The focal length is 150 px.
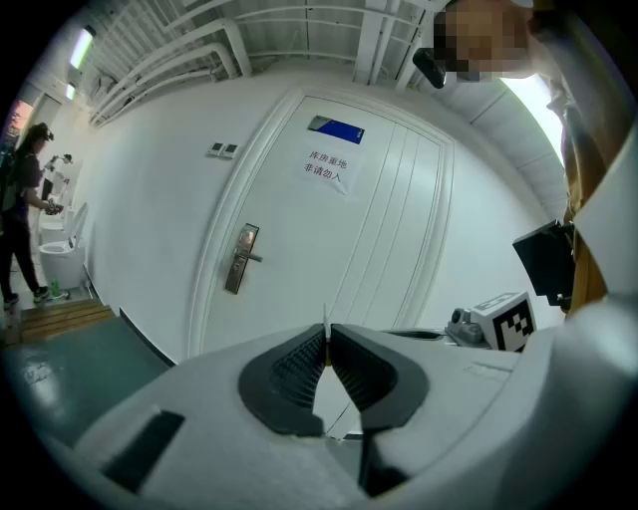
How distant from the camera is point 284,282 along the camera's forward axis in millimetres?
664

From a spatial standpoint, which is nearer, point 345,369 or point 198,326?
point 345,369

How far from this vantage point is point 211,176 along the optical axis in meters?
0.66

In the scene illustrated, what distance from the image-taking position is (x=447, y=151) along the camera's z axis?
663mm

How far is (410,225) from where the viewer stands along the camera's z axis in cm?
66.7

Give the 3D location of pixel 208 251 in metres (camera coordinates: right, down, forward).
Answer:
(-0.550, -0.009, 0.640)

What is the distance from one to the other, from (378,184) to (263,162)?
0.58 m

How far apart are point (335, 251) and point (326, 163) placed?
1.410ft

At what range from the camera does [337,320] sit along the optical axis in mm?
663

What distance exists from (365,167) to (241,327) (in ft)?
3.30

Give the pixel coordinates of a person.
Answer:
[25,208]

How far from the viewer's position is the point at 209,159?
65.6 cm

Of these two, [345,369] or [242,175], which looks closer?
[345,369]

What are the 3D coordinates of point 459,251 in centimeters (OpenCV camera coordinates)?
(76.0, -1.0, 65.7)

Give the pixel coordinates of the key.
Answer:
(327, 331)

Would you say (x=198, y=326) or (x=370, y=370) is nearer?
(x=370, y=370)

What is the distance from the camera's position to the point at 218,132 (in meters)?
0.66

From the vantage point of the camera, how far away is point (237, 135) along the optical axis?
65.7 centimetres

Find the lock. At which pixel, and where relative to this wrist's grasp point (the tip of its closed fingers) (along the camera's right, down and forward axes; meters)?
[242,258], offset (-0.373, -0.030, 0.545)

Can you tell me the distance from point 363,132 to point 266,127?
0.52 m
